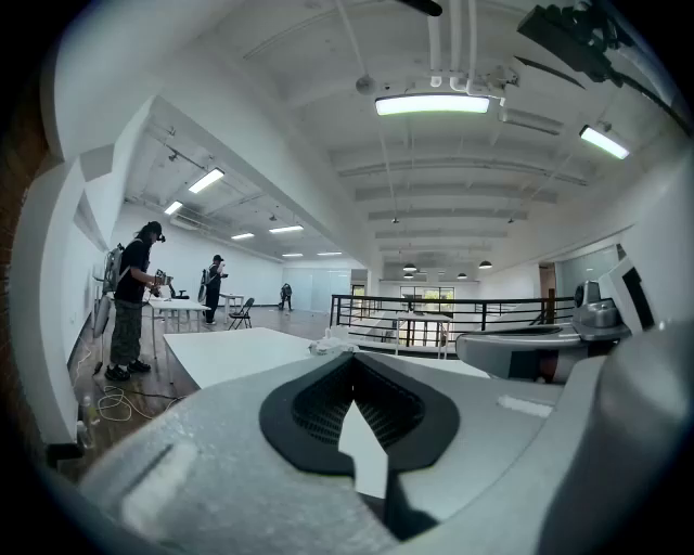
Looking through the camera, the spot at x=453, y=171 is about 7.8 feet away.
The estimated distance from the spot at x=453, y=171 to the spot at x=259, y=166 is 10.2 feet.
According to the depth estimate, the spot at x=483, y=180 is 7.7 feet from the camera.
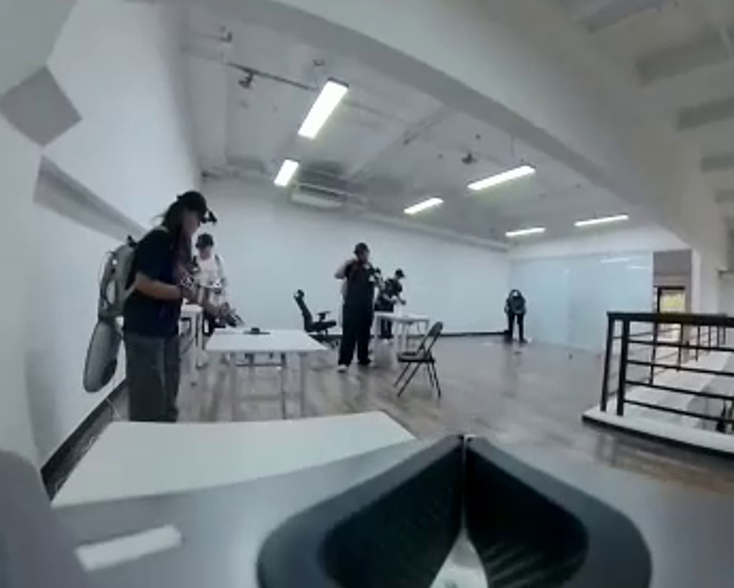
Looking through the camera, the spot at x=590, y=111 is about 5.4 feet away.
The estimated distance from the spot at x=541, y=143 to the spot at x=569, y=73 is 1.9 feet.
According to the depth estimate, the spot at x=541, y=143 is 5.4 feet from the camera.
